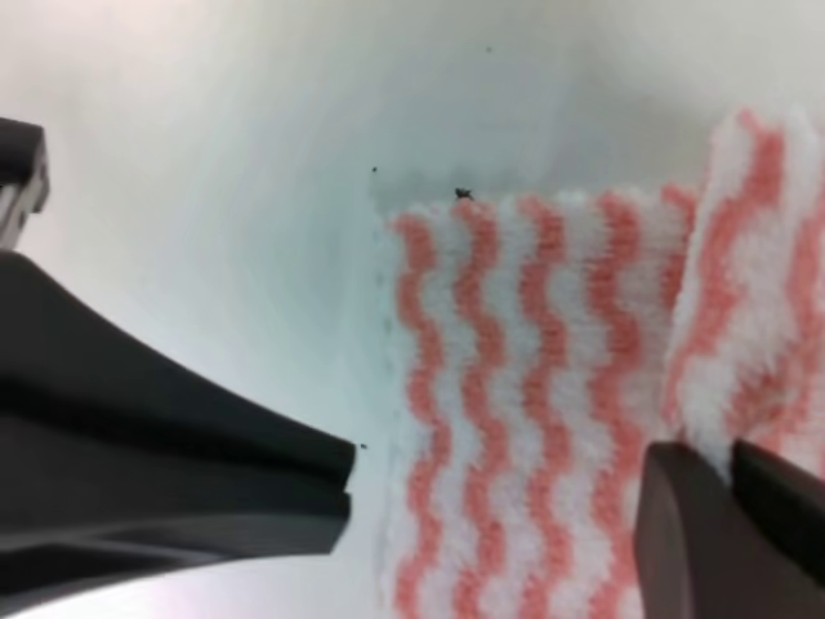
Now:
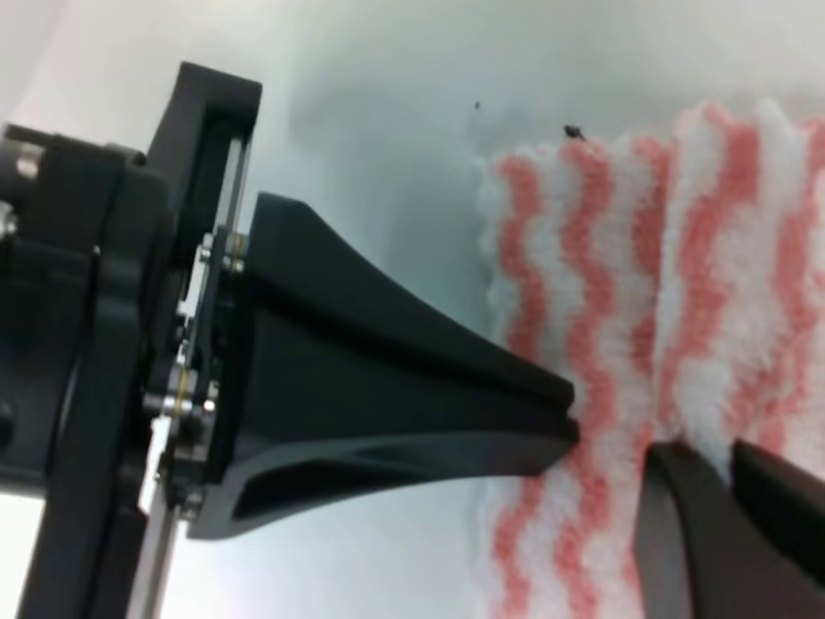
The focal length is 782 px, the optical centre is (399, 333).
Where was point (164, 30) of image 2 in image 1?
[78, 95]
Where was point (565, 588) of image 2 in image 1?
out of view
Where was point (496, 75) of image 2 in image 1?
[395, 135]
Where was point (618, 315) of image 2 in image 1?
[509, 364]
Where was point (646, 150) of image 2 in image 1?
[529, 209]
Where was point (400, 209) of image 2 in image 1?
[309, 264]
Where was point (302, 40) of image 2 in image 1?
[210, 103]
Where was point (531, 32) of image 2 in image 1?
[425, 94]
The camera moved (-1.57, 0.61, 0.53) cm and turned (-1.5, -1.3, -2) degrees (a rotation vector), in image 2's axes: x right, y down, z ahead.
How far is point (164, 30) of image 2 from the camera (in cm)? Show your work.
Same point in image 1: (78, 95)
Lens distortion: small
With the camera's turn undone = (78, 95) rotated by (1.5, 1.3, 2) degrees = (105, 64)
Parallax in x = 105 - 164 = -59 px
Pixels from centre = 105 - 399 = -294 px
Depth = (focal length * move right - pixels from centre * move ahead) / parallax = (782 * (-1.57) - (-294) * 0.53) / (-59) = (-1227.74 - (-155.82)) / (-59) = -1071.92 / (-59) = 18.2 cm
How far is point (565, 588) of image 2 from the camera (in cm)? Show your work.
Same point in image 1: out of view, so can't triangulate
Estimated depth: about 14.0 cm
